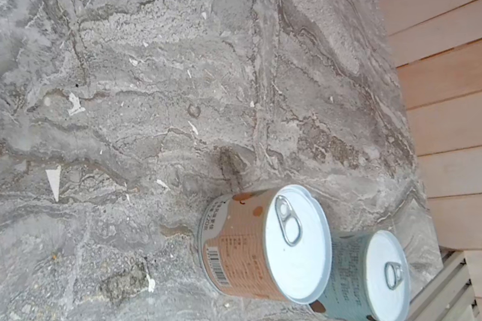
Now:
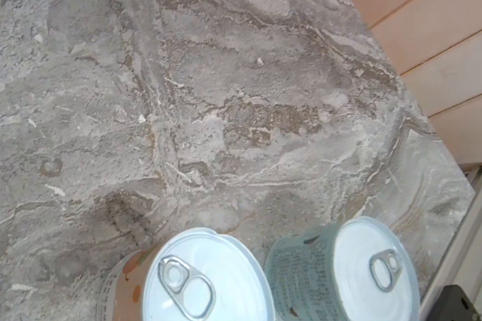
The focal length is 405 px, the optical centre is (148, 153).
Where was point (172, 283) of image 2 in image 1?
[281, 214]
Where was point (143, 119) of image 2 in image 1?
[253, 105]
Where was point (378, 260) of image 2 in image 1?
[390, 266]
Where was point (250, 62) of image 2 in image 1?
[325, 96]
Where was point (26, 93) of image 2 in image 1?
[189, 51]
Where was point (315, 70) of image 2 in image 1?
[364, 123]
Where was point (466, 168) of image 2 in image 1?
[440, 247]
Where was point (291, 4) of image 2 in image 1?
[360, 66]
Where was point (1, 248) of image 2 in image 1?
[156, 151]
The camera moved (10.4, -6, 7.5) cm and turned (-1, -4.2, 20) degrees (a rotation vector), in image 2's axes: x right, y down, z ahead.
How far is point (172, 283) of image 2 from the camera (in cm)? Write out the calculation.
Same point in image 1: (281, 214)
Lens distortion: small, but non-square pixels can throw off triangulation
Depth: about 19.1 cm
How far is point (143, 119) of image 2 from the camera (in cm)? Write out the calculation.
Same point in image 1: (253, 105)
Lens distortion: small
Without the rotation = (253, 105) rotated by (1, 4.2, -20) degrees = (260, 58)
Disparity in x = 260 - 143 = 117 px
Pixels from centre = 260 - 148 = 112 px
Depth = (focal length * move right - pixels from centre * move ahead) / disparity = (405 * 10.4 - 112 * 7.5) / 117 = (4212 - 840) / 117 = 3372 / 117 = 28.8 cm
